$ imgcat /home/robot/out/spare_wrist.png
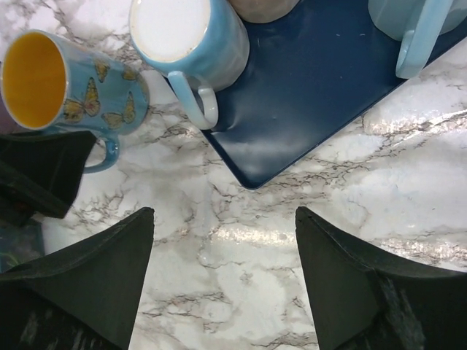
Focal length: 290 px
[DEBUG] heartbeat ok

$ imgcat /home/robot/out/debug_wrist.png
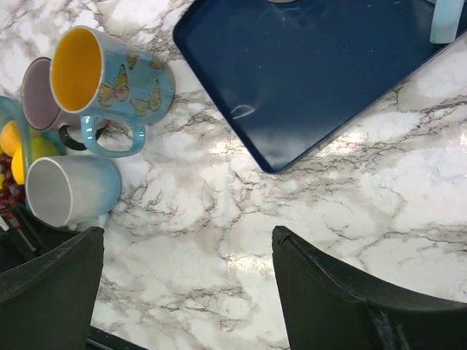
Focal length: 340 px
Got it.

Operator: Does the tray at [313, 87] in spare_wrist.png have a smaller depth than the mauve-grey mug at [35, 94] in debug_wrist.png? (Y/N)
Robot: Y
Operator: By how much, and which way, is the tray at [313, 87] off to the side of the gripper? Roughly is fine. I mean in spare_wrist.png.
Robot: 0.08 m to the right
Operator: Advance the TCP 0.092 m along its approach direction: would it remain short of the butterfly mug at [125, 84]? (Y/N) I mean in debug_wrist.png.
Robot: Y
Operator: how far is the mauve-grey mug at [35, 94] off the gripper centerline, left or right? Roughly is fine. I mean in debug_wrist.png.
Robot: 0.21 m to the left
